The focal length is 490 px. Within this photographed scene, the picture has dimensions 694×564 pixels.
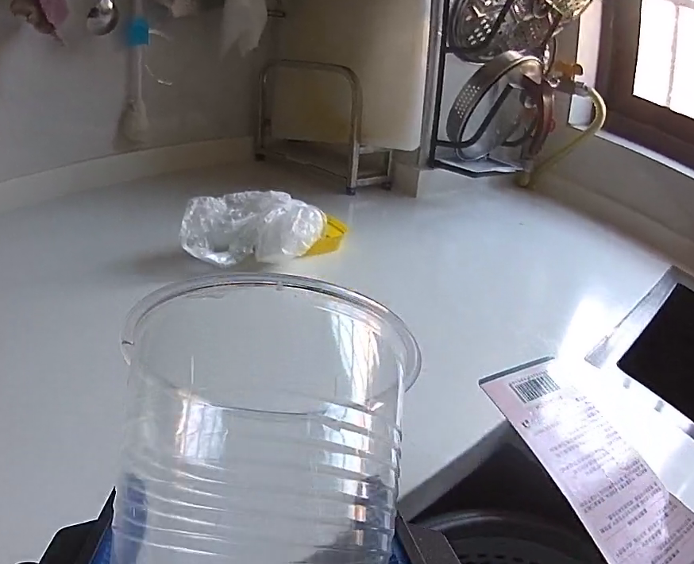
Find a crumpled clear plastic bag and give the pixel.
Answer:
(251, 228)

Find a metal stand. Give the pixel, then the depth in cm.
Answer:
(314, 125), 65.7 cm

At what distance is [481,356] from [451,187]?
1.398 ft

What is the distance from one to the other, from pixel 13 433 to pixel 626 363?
1.475ft

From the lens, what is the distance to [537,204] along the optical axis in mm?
756

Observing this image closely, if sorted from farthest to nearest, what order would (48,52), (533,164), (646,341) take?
(533,164) > (48,52) > (646,341)

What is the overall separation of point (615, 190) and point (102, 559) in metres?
0.867

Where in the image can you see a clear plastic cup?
(259, 506)

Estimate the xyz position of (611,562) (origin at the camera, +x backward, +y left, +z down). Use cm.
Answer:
(-14.2, -10.6, 9.7)

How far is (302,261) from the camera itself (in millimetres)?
436

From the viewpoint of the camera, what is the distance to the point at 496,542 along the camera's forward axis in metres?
0.291

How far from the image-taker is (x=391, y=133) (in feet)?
1.868

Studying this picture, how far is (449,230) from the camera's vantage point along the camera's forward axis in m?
0.561

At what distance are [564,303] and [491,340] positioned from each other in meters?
0.133

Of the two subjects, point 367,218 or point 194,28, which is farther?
point 194,28

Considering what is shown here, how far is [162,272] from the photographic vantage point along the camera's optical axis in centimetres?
39.2

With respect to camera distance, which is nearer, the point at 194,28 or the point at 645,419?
the point at 645,419

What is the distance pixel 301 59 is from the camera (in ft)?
2.150

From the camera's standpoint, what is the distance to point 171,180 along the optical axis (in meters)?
0.635

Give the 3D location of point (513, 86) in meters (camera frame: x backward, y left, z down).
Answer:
(-0.558, -0.217, -0.249)
